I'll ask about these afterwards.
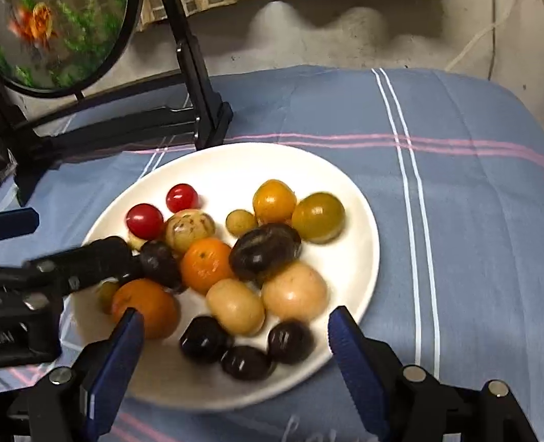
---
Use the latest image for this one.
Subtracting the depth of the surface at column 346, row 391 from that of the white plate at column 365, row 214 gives 6 centimetres.
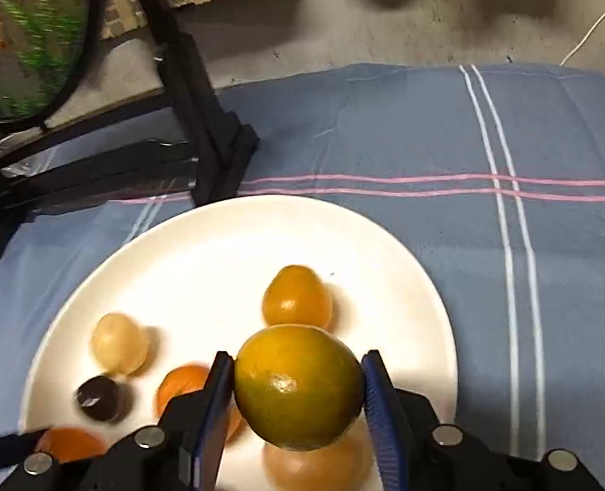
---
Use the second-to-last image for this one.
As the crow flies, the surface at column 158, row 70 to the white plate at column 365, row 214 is 103 centimetres.
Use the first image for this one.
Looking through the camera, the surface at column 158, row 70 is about 98 centimetres away.
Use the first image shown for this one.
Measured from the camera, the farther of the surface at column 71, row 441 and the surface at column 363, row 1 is the surface at column 363, row 1.
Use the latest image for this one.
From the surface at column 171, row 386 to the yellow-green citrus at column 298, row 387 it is 10 centimetres.
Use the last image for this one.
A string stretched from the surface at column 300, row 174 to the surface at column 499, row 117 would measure 18 centimetres.
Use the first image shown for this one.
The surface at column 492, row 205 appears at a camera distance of 23 centimetres.
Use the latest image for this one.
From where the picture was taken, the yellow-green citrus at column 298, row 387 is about 10 centimetres away.
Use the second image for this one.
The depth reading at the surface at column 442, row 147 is 28 centimetres.
